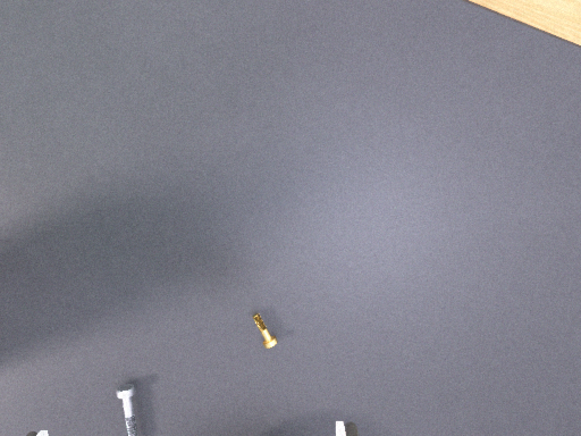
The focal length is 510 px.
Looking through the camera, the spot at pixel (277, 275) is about 10.4in away.
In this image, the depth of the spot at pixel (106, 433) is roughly 10.7in.
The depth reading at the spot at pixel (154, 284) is 10.3in.
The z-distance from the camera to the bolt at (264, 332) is 10.3in.
